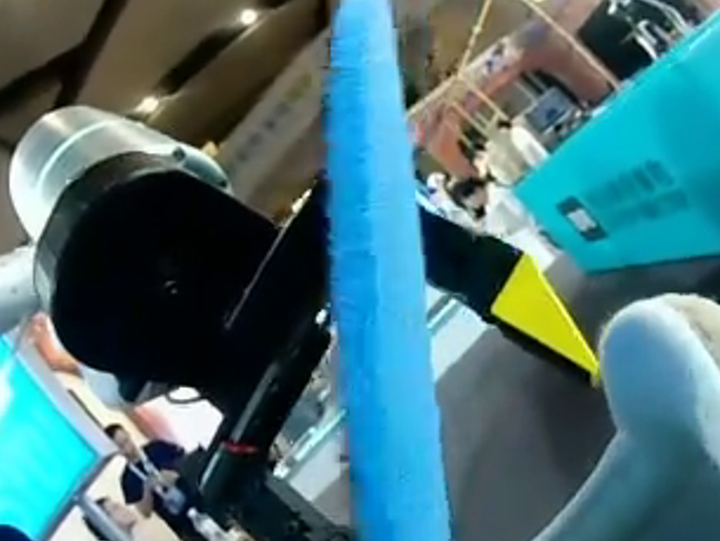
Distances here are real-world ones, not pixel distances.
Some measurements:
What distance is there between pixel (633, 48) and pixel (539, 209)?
6.274 m
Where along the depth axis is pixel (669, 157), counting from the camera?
0.299 m
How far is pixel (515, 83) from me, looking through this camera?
6.071 m
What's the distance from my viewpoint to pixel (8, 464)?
1.170 m
